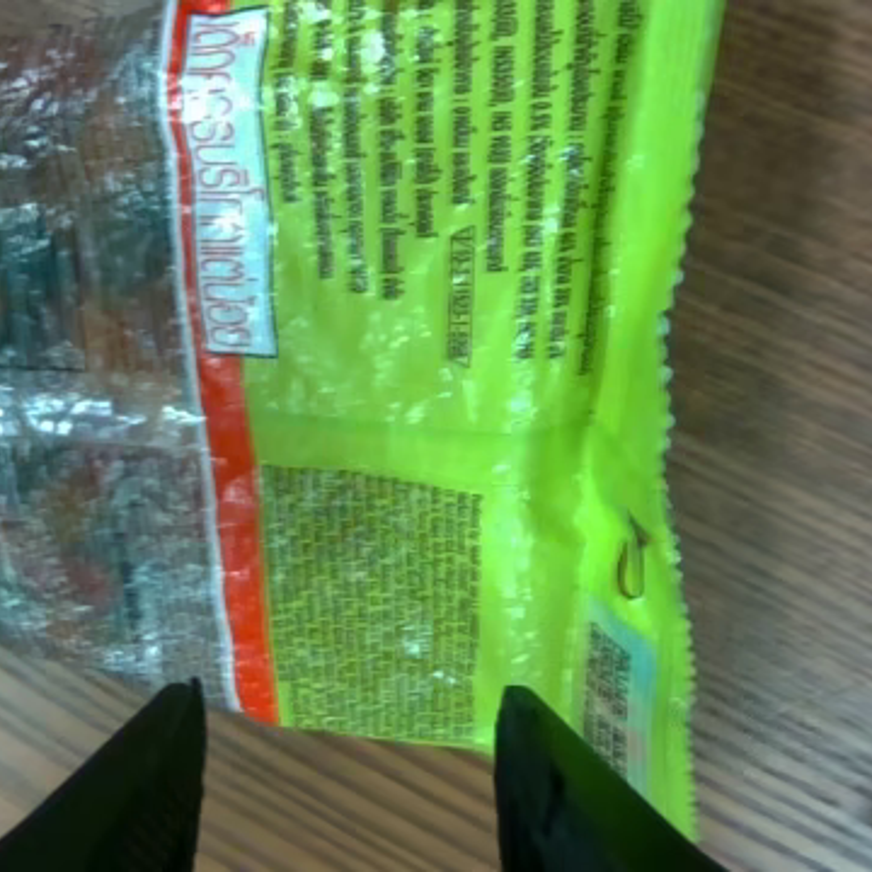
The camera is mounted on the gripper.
Which way should the end effector shift to line up with the packet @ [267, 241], left or right?
left
How far away does the packet sit from the point where this was shot (mm)?
113
Please report the up or down distance, in the wrist camera image, between the gripper's pointing line and the packet. Give it in mm. Count up as positive.
+49
